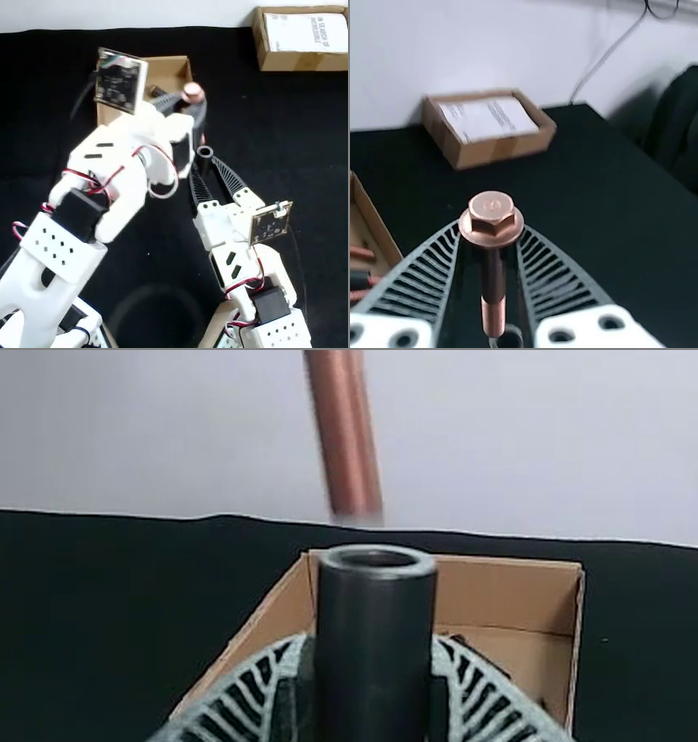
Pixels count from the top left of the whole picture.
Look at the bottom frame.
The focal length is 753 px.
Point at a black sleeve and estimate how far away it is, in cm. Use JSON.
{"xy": [371, 666], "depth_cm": 11.5}
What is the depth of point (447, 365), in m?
0.483
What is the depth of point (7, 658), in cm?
45.0
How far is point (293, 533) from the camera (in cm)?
56.2
